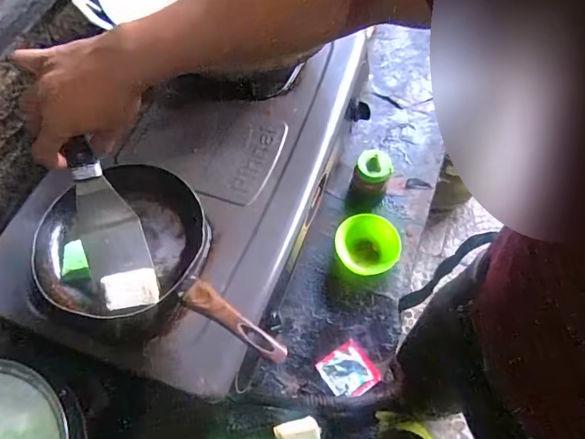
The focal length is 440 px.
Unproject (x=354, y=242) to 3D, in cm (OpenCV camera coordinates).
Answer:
(11.1, 4.1, 78.3)

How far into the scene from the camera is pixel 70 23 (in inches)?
27.35

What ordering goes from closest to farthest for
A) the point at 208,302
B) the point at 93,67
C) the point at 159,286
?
1. the point at 93,67
2. the point at 208,302
3. the point at 159,286

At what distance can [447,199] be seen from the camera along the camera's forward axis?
54.87 inches

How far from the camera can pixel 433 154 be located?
2.983 ft

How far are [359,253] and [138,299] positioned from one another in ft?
1.294

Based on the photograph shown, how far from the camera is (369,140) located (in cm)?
91.3

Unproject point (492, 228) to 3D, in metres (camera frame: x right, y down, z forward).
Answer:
(0.698, 0.032, 1.519)

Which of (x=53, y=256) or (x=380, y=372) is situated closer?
(x=53, y=256)

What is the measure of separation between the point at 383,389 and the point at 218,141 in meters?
0.474

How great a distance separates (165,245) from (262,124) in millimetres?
269

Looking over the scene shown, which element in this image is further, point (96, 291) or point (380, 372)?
point (380, 372)

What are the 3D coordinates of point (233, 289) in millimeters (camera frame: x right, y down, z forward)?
(-85, 101, 629)

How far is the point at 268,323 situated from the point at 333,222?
284 millimetres

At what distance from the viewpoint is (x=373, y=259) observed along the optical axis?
0.784 metres

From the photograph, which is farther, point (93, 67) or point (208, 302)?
point (208, 302)

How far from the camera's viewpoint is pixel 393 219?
835 mm

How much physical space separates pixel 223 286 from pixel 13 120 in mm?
420

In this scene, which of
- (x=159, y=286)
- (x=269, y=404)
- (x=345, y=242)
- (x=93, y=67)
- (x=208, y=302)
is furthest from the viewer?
(x=345, y=242)

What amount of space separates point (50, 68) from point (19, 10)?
1.084ft

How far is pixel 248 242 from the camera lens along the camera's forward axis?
66.0cm

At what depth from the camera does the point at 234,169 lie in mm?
685

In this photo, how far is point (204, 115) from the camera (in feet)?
2.358
